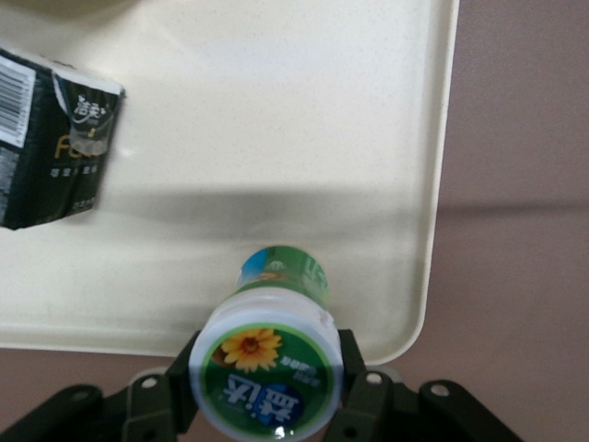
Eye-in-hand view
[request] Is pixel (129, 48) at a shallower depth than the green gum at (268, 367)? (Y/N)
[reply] N
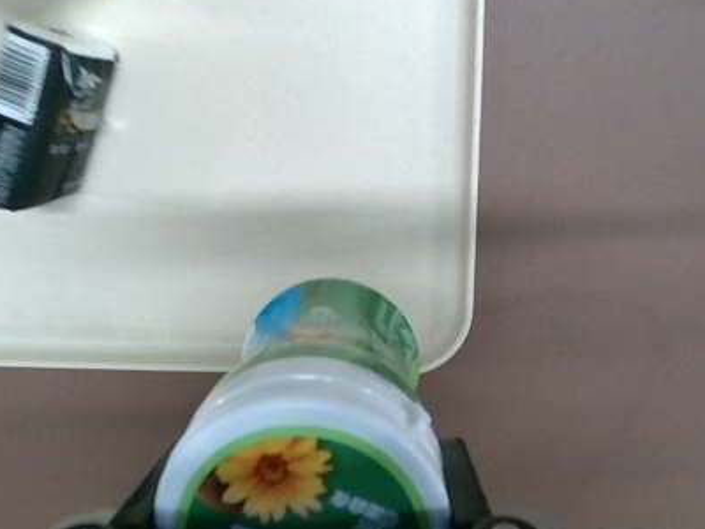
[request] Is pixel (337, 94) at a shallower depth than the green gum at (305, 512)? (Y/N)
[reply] N
